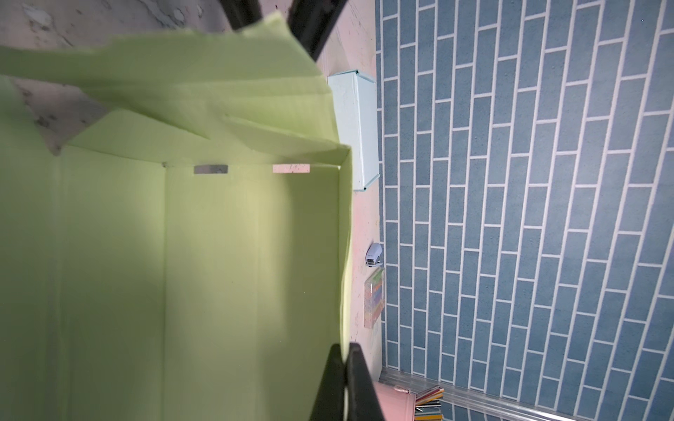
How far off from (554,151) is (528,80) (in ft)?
0.497

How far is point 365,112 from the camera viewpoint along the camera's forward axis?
1.180 feet

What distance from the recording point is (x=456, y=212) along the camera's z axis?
2.020ft

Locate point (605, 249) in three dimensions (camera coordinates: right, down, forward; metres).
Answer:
(0.576, 0.058, 0.520)

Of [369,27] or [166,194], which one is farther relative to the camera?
[369,27]

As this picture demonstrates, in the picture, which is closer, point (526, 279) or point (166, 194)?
point (166, 194)

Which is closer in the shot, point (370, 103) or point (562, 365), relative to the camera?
point (370, 103)

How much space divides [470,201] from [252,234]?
0.600 meters

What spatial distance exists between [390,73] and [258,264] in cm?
62.3

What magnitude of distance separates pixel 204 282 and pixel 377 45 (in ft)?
2.185

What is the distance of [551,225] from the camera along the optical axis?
546 millimetres

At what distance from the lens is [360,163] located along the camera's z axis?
35.2 cm

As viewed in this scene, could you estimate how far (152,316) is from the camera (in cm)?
12.4

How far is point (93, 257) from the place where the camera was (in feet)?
0.333

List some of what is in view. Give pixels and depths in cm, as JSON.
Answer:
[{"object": "box floor", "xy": [211, 273], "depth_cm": 12.9}]

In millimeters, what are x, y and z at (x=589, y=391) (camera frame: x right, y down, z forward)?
(623, 405, 596)

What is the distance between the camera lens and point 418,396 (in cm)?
54.1

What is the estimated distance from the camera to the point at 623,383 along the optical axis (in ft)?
1.856
